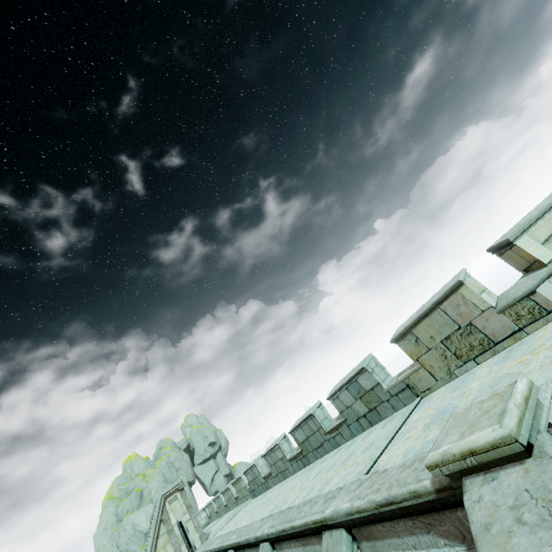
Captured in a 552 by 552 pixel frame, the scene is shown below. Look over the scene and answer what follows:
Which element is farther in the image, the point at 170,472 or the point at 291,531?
the point at 170,472

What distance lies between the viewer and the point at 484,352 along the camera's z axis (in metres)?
5.58

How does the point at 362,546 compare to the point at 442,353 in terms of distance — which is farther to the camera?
the point at 442,353

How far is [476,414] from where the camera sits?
274cm

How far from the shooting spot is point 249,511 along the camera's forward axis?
1292 cm

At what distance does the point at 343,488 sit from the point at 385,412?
3.49m

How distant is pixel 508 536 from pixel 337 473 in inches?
229

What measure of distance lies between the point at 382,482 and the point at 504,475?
2.05 meters

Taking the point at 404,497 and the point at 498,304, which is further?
the point at 498,304

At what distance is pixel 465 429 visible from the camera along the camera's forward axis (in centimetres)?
265

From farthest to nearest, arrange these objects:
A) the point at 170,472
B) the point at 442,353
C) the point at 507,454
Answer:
the point at 170,472
the point at 442,353
the point at 507,454

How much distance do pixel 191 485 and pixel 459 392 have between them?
4123 centimetres

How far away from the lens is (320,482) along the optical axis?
23.3 feet

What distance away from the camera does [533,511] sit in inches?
67.7

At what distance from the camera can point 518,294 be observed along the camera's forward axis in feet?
16.2

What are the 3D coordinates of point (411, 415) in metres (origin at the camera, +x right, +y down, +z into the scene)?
(3.09, 3.17, 6.27)

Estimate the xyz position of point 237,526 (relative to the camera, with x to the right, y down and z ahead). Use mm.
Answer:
(-1602, 10461, 11523)

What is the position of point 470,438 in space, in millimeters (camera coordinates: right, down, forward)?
(1705, 1425, 2420)

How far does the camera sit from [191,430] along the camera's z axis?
46.6m

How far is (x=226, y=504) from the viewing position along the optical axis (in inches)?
803

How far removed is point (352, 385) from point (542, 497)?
693 cm

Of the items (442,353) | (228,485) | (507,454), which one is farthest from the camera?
(228,485)

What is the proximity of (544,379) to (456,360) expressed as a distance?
2.89 metres
